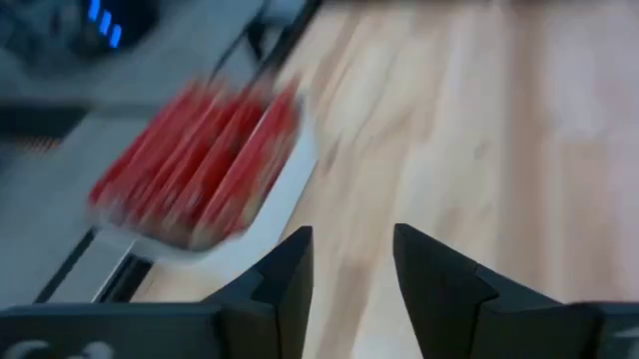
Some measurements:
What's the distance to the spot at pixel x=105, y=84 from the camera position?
8.2 ft.
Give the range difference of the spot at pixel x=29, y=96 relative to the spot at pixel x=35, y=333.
8.8 ft.
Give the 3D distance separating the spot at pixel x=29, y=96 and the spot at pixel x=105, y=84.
2.7 ft.
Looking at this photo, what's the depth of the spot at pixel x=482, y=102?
1.2 ft.
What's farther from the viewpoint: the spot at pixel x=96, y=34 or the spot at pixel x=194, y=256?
The spot at pixel x=96, y=34.
